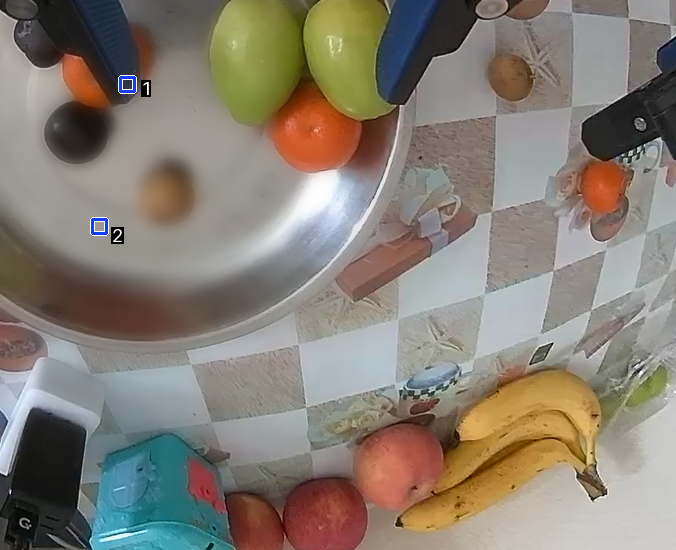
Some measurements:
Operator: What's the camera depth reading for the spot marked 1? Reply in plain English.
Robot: Seen from the camera, the spot marked 1 lies at a depth of 96 millimetres.
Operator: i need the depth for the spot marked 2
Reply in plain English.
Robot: The distance from the camera to the spot marked 2 is 201 millimetres.
